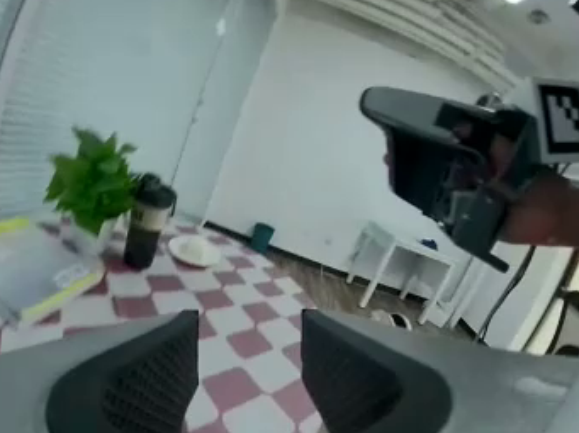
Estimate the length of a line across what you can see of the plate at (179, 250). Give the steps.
Real size ≈ 15.4 cm
Opposite edges: (170, 241), (218, 260)
Size in the image = √((218 - 170)² + (260 - 241)²) = 52 px
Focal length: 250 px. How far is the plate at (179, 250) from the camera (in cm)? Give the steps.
Distance from the camera = focal length × real size / size in the image = 250 × 15.4 / 52 = 74.0 cm
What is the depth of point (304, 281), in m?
2.344
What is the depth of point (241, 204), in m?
2.691
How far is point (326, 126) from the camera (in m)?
2.553
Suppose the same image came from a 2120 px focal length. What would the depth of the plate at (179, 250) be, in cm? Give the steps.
Distance from the camera = focal length × real size / size in the image = 2120 × 15.4 / 52 = 627.8 cm
